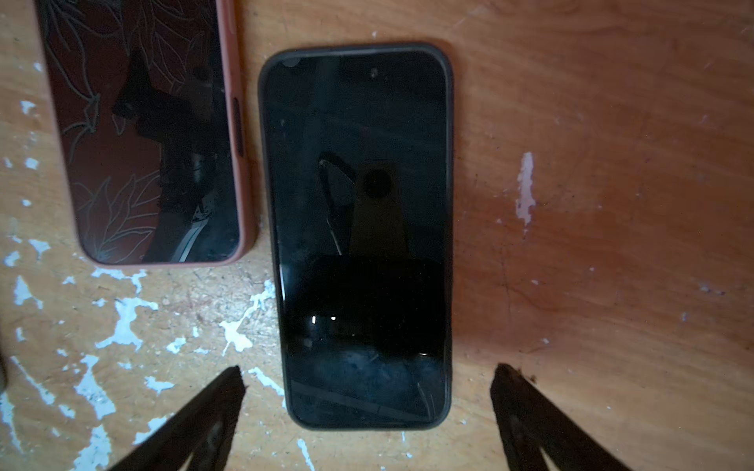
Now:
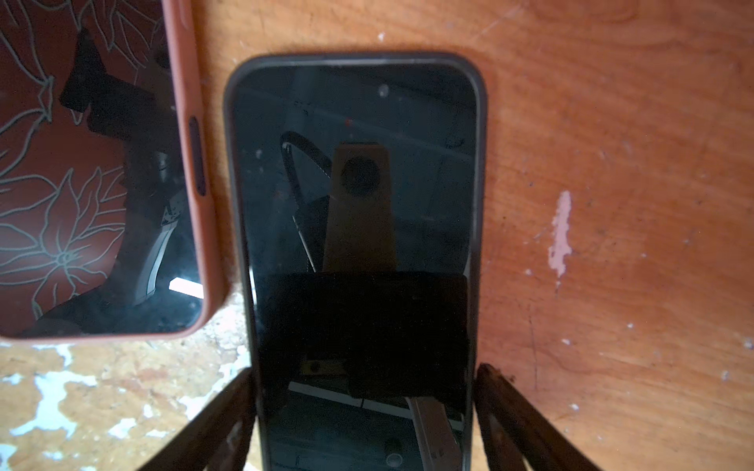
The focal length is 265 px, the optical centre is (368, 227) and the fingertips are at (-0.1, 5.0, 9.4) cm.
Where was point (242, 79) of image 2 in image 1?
[271, 68]
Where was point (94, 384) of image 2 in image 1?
[157, 308]
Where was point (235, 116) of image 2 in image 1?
[266, 96]
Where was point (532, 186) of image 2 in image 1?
[499, 148]
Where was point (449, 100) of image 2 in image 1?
[427, 93]
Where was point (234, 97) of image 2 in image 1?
[265, 80]
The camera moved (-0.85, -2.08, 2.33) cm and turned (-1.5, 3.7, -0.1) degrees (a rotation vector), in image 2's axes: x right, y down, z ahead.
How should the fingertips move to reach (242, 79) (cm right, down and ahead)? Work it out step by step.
Match in image 1: (271, 68)
Lens distortion: small, but non-square pixels can throw off triangulation
Depth by eye ≈ 7.6 cm
Right of the camera ≈ -3.6 cm
Down from the camera ≈ -4.0 cm
From the fingertips = (right, down, depth) − fingertips = (-3.6, -4.0, 7.6) − (-0.1, 5.0, 9.4) = (-3.5, -9.0, -1.8) cm
Between the fingers? no
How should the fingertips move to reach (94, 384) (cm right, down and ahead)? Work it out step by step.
Match in image 1: (157, 308)
Lens distortion: small
Without the rotation = (157, 308) rotated by (1.5, -3.7, 0.1) degrees = (129, 304)
Disparity in y = 304 − 384 = -80 px
Pixels from centre = 304 − 227 = 77 px
Depth = (focal length × move down − pixels from centre × move ahead) ÷ disparity = (265 × (-2.08) − 77 × 2.33) ÷ (-80) = (-551.2 − 179.41) ÷ (-80) = -730.61 ÷ (-80) = 9.1 cm
Right of the camera ≈ -9.4 cm
Down from the camera ≈ 5.1 cm
From the fingertips = (right, down, depth) − fingertips = (-9.4, 5.1, 9.1) − (-0.1, 5.0, 9.4) = (-9.3, 0.1, -0.3) cm
Between the fingers? no
